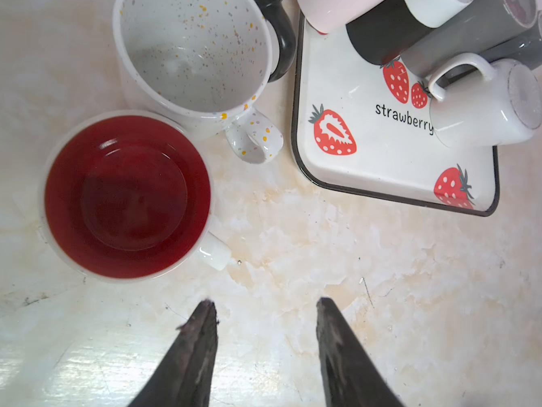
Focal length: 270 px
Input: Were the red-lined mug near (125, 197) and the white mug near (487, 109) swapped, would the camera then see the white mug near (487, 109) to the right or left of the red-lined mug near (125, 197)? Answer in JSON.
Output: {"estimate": "left"}
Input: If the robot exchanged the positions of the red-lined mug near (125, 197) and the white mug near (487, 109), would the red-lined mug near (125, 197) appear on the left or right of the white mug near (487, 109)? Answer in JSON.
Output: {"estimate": "right"}
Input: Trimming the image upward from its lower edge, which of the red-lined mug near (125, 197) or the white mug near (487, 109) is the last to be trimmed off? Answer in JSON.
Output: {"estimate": "the white mug"}
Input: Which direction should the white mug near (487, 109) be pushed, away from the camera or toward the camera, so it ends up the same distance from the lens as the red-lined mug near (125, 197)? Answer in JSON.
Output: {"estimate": "toward the camera"}
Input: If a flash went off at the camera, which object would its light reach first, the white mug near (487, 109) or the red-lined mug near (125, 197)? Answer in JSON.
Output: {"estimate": "the red-lined mug"}
